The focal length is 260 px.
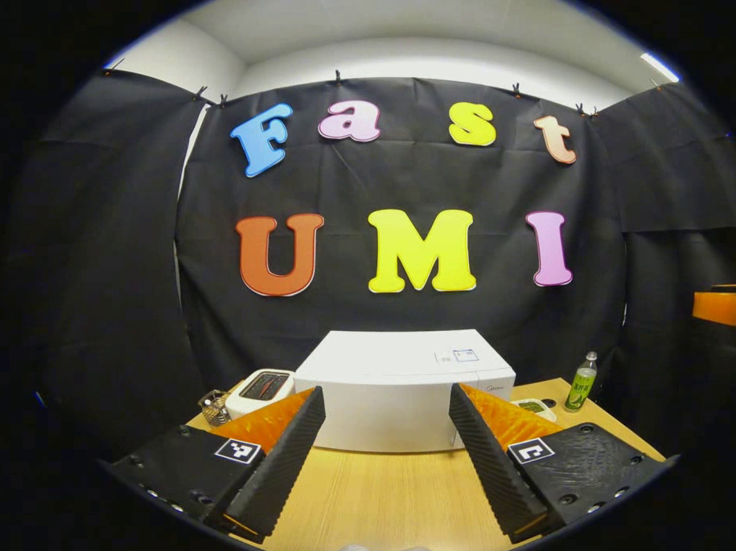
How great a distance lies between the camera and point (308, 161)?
741mm

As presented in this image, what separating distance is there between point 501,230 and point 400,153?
1.393 feet

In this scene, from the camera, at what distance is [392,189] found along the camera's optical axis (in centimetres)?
73.8

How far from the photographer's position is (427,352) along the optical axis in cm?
47.0

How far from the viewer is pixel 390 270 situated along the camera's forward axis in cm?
74.0

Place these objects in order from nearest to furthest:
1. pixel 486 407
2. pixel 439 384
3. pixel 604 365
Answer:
pixel 486 407
pixel 439 384
pixel 604 365

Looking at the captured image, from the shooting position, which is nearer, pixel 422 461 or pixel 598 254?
pixel 422 461

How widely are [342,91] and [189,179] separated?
0.669 metres

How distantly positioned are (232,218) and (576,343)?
4.244ft

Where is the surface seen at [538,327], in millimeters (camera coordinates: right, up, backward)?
(561, -196, -700)

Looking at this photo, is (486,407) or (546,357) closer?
(486,407)

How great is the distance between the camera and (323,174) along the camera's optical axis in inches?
29.21

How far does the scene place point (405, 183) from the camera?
2.409 ft

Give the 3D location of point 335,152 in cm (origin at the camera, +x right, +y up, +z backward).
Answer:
(-11.6, 45.2, -74.0)

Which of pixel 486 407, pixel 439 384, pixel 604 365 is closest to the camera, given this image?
pixel 486 407

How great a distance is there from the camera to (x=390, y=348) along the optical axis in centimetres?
50.4

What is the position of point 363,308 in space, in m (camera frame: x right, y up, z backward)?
(-0.015, -0.107, -0.741)

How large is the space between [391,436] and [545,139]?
1.144 m

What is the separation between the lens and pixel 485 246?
0.722 metres

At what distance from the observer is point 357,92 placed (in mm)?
728

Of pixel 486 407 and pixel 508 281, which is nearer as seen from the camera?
pixel 486 407

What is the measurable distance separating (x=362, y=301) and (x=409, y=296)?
137 millimetres
